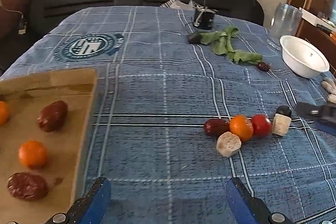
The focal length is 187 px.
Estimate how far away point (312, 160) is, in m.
0.211
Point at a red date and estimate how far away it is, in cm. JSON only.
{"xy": [215, 126], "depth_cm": 21.2}
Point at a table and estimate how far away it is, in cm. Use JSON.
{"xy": [169, 95], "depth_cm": 26.0}
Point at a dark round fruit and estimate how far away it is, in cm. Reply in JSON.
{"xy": [283, 110], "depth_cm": 24.8}
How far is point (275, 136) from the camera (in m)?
0.234
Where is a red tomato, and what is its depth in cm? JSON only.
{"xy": [261, 125], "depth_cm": 21.6}
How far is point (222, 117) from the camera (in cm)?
24.5
